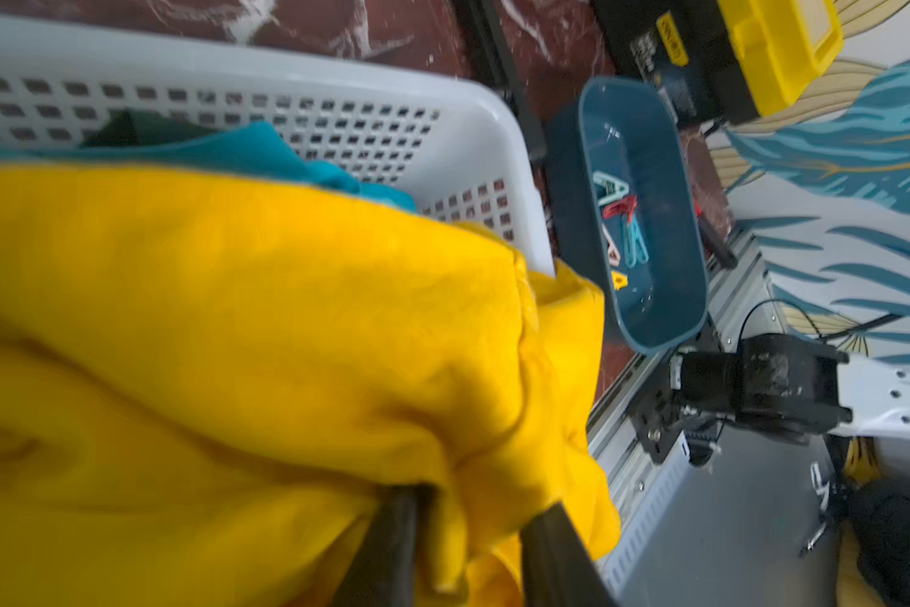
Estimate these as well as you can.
1. What is the depth value of the white basket located at [5, 81]?
14.2 cm or so.
2. Work out how far left or right the white basket located at [5, 81] is from the claw.
It's 16.0 cm left.
